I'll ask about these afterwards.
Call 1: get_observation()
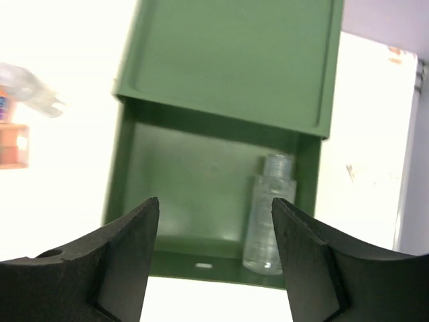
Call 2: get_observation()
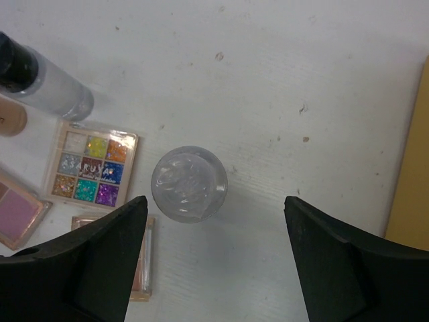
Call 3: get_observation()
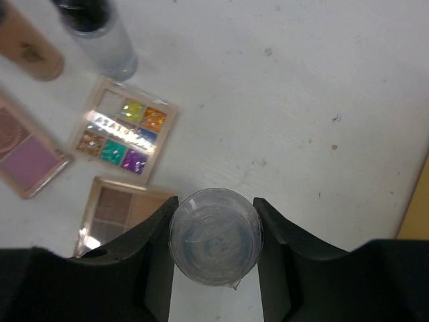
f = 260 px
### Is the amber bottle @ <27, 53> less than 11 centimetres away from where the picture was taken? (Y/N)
N

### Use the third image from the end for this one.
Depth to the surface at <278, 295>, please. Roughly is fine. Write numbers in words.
forty-two centimetres

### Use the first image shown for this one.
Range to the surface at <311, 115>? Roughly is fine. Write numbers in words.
twenty-three centimetres

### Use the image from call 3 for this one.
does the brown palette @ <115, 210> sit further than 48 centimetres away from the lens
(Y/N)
N

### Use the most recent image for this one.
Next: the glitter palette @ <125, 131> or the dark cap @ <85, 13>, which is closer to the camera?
the dark cap

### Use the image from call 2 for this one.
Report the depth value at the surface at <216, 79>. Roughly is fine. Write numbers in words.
twenty-four centimetres

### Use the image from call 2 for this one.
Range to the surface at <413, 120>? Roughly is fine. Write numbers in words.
twenty-three centimetres

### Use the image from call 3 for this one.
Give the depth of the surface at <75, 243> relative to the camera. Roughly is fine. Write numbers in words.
twenty-one centimetres

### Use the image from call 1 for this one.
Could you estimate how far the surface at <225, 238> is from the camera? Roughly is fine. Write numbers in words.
twenty-eight centimetres

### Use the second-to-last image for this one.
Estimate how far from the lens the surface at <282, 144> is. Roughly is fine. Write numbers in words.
twenty-three centimetres

